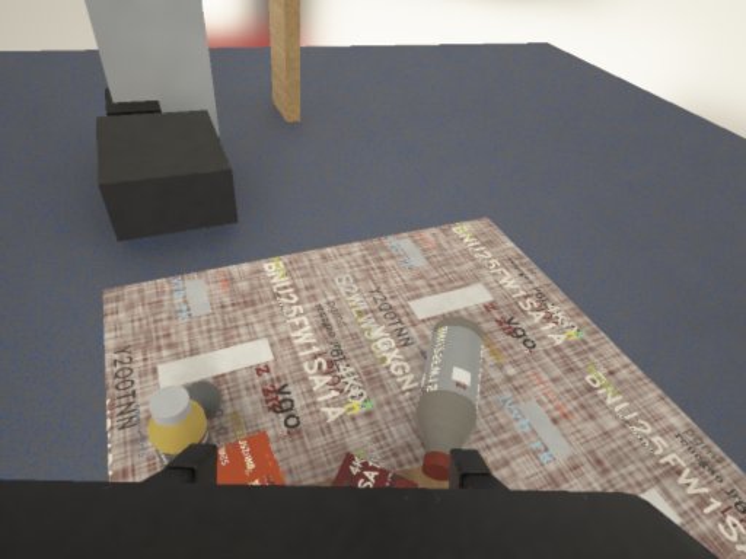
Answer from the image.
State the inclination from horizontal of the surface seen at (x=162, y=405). 0°
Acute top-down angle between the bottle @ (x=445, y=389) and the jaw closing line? 77°
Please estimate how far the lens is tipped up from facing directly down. 48°
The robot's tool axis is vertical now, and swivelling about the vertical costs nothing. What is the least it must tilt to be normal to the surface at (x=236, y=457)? 0°
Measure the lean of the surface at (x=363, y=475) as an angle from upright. 90°
